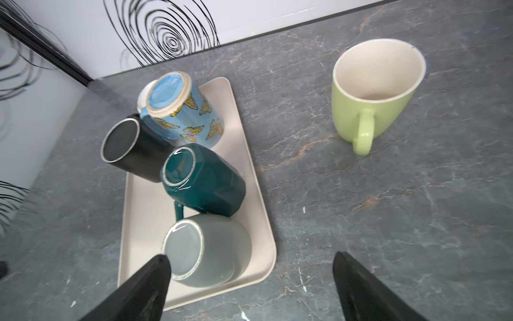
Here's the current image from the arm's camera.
Q: lateral offset of the light green mug at <374, 91> from the end effector's fingertips. right by 6.6 inches
How big a vertical shift, in the end effector's frame, aims the gripper at the light green mug at <374, 91>? up by 2.2 inches
What's the along-axis gap between the gripper tips and the light green mug at <374, 91>? approx. 7.3 inches
